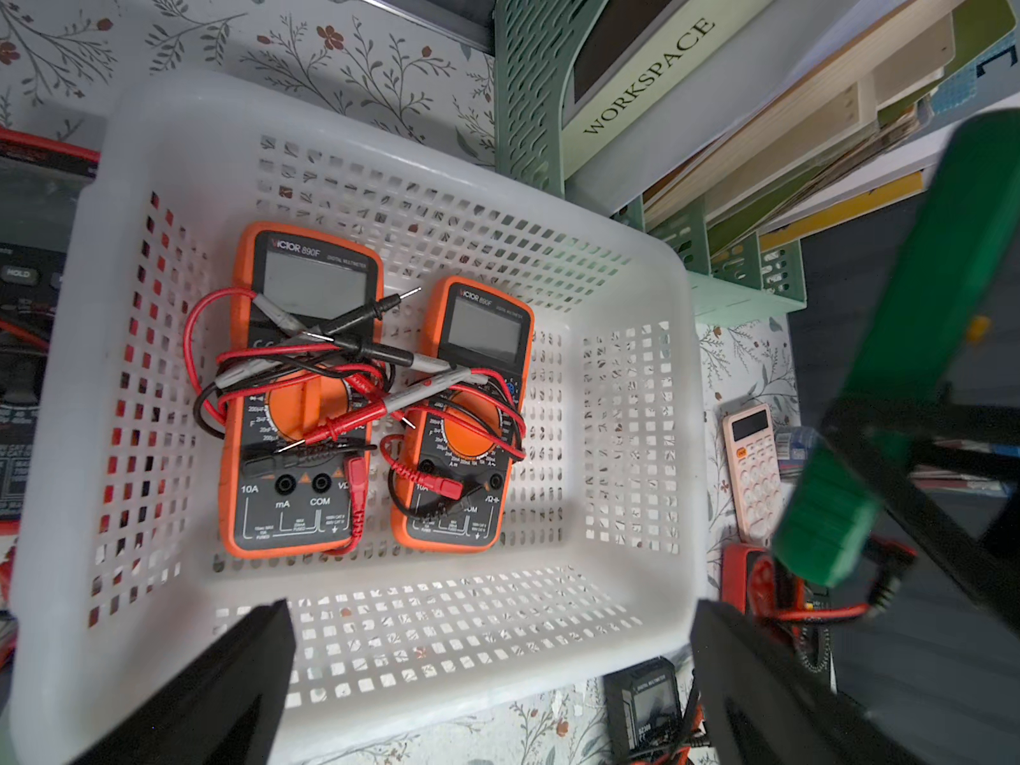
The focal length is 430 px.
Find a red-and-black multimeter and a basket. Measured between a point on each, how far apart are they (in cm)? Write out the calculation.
Red-and-black multimeter: at (13, 179), depth ~ 19.2 cm
Basket: at (429, 635), depth ~ 24.4 cm
Offset in the image plane ~ 28.5 cm
Depth offset = 24.4 - 19.2 = 5.2 cm
Total distance = sqrt(offset in the image plane**2 + depth offset**2) = sqrt(28.5**2 + 5.2**2) = 29.0 cm
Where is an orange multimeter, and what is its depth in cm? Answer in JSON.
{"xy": [285, 511], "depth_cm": 23.4}
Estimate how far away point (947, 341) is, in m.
0.154
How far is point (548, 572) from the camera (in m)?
0.335
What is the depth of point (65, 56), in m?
0.244
